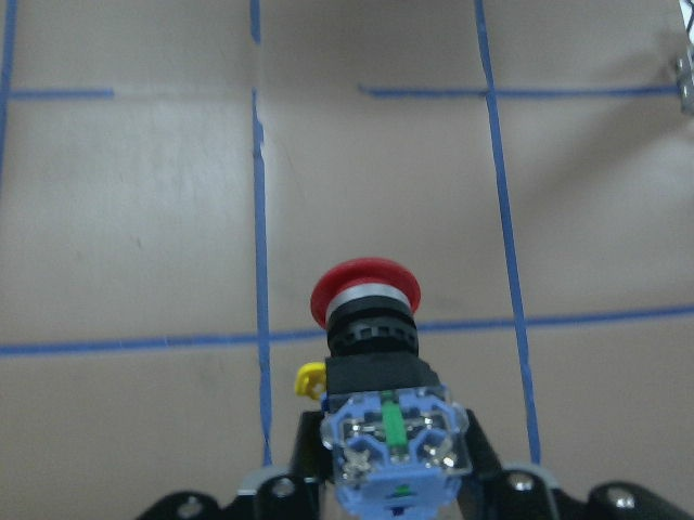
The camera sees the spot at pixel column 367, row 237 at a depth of 19 inches.
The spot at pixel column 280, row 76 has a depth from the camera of 20 inches.
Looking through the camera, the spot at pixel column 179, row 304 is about 18 inches away.
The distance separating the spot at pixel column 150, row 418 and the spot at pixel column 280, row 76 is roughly 14 inches.
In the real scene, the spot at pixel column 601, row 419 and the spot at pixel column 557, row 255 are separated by 6 inches, point to point.
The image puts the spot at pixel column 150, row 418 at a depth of 17 inches.
